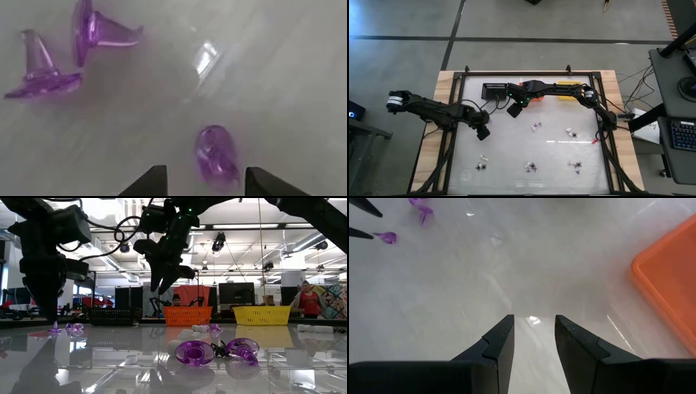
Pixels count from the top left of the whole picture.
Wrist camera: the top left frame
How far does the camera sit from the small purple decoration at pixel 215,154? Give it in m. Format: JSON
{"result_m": 0.126}
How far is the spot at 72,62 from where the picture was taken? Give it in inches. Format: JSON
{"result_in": 4.6}
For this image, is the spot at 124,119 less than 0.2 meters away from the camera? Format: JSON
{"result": true}
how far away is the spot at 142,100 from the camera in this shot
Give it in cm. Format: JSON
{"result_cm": 12.1}
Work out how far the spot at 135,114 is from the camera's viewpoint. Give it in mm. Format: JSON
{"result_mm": 120}
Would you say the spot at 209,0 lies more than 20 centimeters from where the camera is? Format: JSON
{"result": false}
